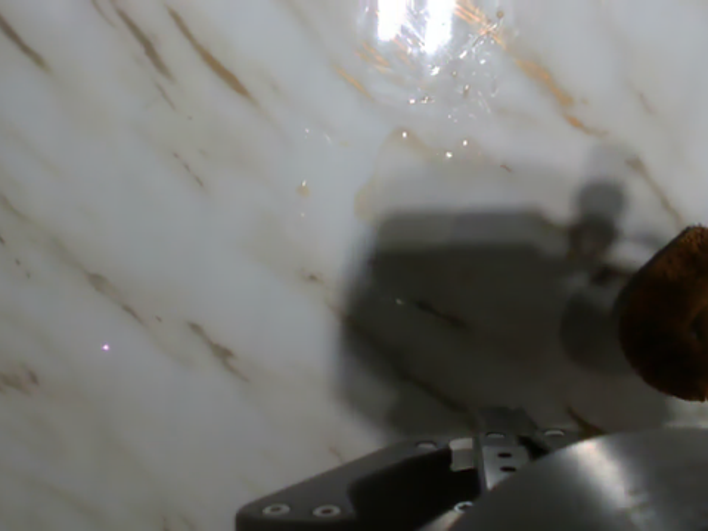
Operator: Which of the brush at pixel (704, 301) and the surface at (288, 415) is at the greater distance from the camera? Answer in a sentence.
Robot: That's the surface at (288, 415).
Operator: Tell me the distance from the viewpoint to the surface at (193, 503). Give it in cm. Tell me briefly.
Robot: Depth: 47.4 cm.
Operator: What's the distance from my viewpoint to the surface at (558, 254), in cm? Tell me briefly.
Robot: Close to 41.0 cm.
